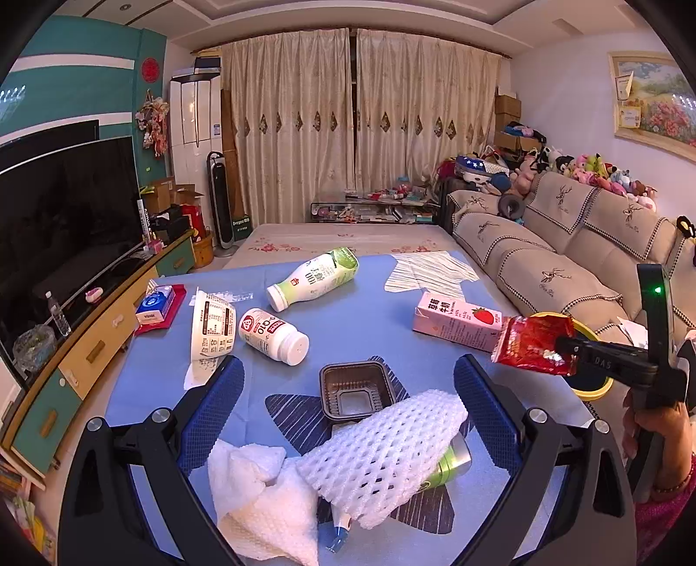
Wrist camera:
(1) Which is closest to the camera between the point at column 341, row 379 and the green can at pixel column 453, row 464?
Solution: the green can at pixel column 453, row 464
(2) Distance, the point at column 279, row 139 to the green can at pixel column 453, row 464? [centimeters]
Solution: 287 centimeters
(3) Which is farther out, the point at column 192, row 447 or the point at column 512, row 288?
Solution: the point at column 512, row 288
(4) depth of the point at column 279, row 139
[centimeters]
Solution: 239 centimeters
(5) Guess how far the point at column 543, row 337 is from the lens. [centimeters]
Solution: 24 centimeters
